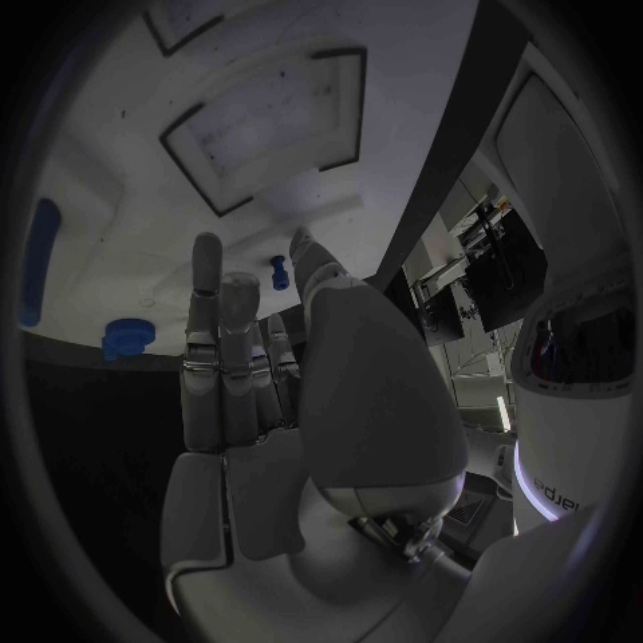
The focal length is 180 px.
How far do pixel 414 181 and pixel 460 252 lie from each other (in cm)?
169.5

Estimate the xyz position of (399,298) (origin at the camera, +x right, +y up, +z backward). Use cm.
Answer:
(67.5, 14.6, -137.0)

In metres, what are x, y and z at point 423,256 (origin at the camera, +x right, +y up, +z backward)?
(0.869, 0.415, -1.277)

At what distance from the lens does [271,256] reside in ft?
0.441

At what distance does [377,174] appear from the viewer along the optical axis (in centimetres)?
10.1

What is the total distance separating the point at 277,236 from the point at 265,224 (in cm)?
1.1

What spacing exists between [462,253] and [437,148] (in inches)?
67.60

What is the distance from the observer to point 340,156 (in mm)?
64

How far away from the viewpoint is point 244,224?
4.04 inches

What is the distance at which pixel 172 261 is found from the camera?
0.097m

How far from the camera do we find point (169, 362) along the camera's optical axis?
0.312 meters

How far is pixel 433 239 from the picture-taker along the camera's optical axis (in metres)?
1.258

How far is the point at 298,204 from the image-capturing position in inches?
4.09

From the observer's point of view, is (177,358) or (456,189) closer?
(177,358)

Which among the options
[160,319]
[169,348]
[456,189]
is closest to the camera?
[160,319]

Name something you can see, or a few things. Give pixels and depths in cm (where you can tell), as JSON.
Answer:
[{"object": "small blue peg", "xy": [279, 275], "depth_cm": 13.3}, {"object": "board", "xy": [161, 149]}]

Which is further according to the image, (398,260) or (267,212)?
(398,260)

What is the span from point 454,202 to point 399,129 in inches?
39.79
